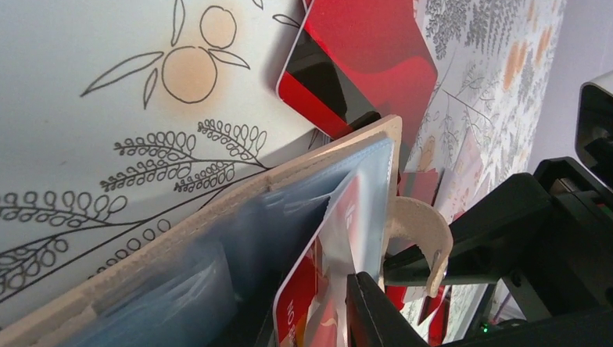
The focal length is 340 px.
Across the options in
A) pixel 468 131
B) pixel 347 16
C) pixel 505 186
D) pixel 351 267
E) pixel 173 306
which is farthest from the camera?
pixel 468 131

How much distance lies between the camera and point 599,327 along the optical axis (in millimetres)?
109

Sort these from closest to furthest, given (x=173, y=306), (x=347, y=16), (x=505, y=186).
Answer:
(x=173, y=306) < (x=347, y=16) < (x=505, y=186)

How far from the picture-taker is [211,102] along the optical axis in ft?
0.225

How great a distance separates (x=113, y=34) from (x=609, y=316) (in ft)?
0.517

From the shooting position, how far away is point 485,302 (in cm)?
50.1

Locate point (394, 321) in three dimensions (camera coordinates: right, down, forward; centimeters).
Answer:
(1.6, 2.8, 6.3)

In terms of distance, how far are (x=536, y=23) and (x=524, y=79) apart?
5.4 cm

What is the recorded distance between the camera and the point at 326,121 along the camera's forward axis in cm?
9.5

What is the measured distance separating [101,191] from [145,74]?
21 millimetres

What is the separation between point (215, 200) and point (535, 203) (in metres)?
0.135

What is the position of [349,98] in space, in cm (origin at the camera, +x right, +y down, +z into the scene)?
(1.3, -2.2, 10.0)

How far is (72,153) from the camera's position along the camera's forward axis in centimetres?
5.2

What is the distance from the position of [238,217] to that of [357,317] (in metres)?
0.035

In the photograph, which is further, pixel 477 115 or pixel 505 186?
pixel 477 115

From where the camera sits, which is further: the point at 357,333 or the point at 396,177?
the point at 396,177

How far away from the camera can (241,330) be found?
0.061m

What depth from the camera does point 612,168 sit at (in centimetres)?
11.8

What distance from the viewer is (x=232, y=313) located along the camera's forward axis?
8.0cm

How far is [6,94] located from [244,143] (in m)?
0.042

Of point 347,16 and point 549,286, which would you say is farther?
point 549,286

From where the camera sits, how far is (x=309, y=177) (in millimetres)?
90

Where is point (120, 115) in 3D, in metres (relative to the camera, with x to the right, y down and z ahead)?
(-0.031, -0.010, 0.056)
